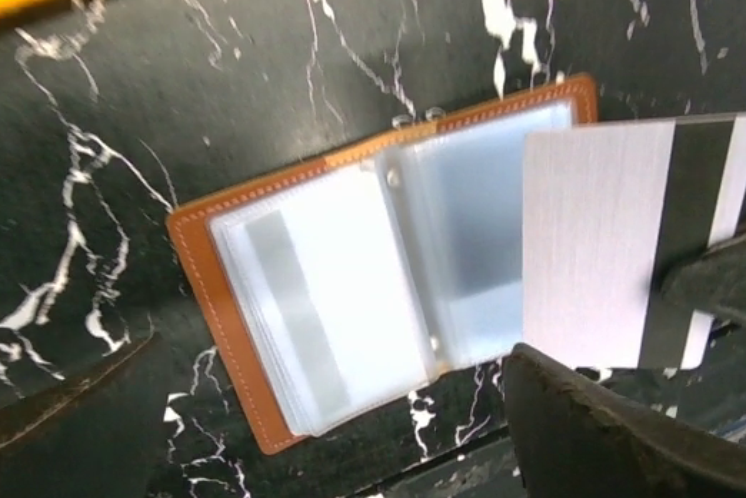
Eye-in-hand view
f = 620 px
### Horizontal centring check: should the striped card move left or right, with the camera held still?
left

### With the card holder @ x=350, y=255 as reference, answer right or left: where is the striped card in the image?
right

